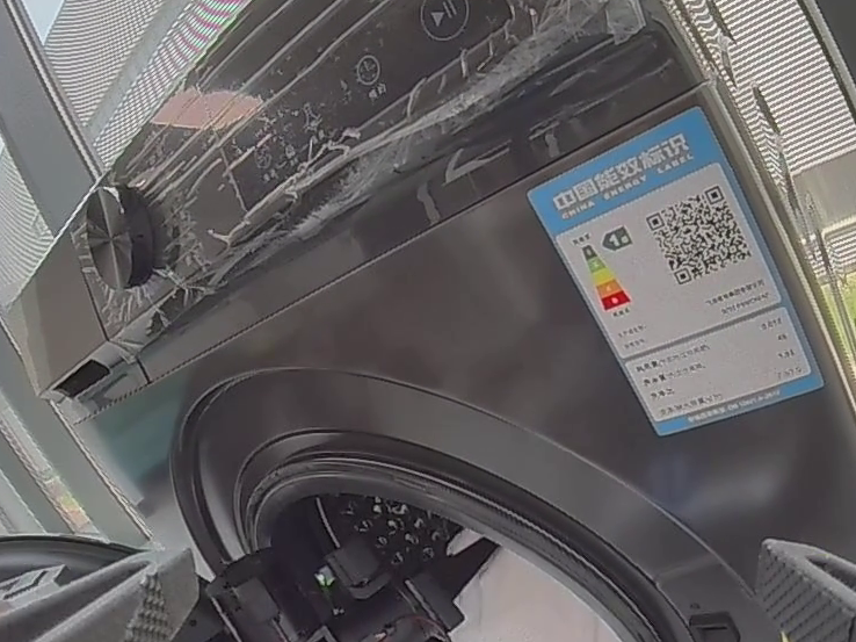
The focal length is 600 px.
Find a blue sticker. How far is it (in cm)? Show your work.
Pixel: (653, 225)
Edges: (598, 325), (765, 244)
Apparent size = sqrt((765 - 598)^2 + (325 - 244)^2) = 186 px
Real size: about 6.6 cm
Distance from the camera = focal length * real size / apparent size = 600 * 6.6 / 186 = 21.3 cm
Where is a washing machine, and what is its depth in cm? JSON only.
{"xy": [444, 257], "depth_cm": 23.6}
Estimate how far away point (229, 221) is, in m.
0.271
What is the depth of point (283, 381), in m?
0.320
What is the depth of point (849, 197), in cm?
56.2
